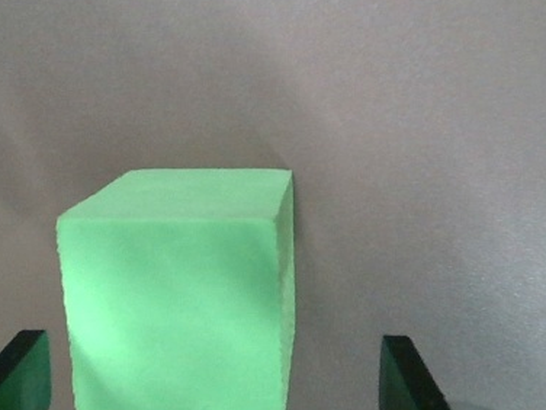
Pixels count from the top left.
Query: What distance is the green block from the camera at?
Result: It's 14.2 centimeters away.
Query: Relative to the gripper's current aim, how far over and up or down is the green block?
Result: Move the gripper 0.8 centimeters left and 3.5 centimeters up.
